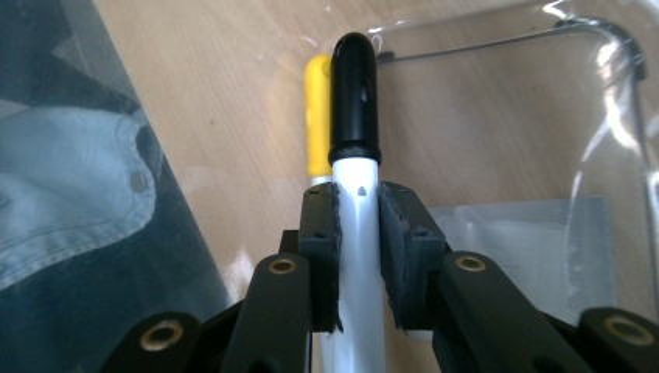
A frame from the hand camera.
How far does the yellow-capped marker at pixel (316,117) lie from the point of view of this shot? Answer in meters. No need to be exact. 0.13 meters
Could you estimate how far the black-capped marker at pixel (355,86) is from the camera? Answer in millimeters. 99 millimeters
